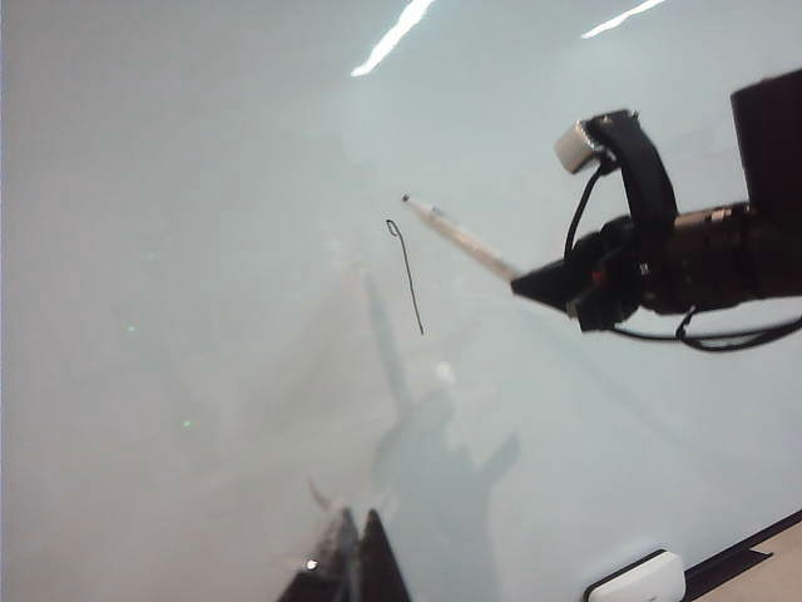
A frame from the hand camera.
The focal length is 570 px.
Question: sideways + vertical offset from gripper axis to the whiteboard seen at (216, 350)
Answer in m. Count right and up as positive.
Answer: [-0.163, -0.195]

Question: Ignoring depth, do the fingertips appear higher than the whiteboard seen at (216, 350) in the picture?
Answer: no

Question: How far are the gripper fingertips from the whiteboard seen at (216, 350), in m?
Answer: 0.428

